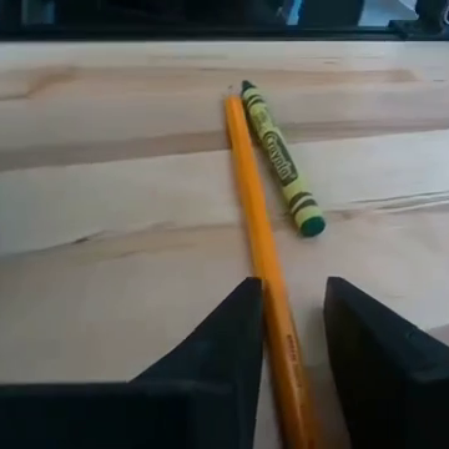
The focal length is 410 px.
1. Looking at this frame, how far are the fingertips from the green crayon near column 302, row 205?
About 25mm.
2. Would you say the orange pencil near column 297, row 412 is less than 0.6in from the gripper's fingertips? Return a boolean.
false
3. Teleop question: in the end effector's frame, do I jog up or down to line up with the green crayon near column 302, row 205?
Up.
